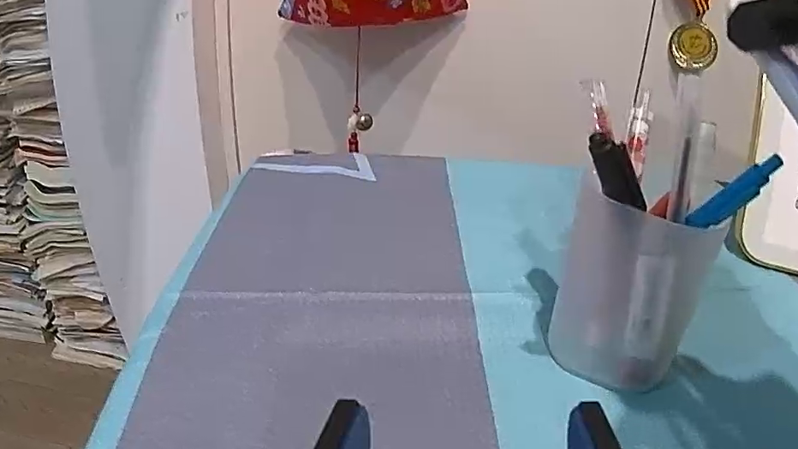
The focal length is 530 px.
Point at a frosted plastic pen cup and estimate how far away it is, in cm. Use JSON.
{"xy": [632, 277], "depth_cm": 21.4}
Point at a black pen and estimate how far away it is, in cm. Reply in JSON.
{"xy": [612, 164], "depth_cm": 19.3}
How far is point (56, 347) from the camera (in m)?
0.824
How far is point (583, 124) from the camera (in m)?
0.654
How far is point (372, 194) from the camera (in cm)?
38.7
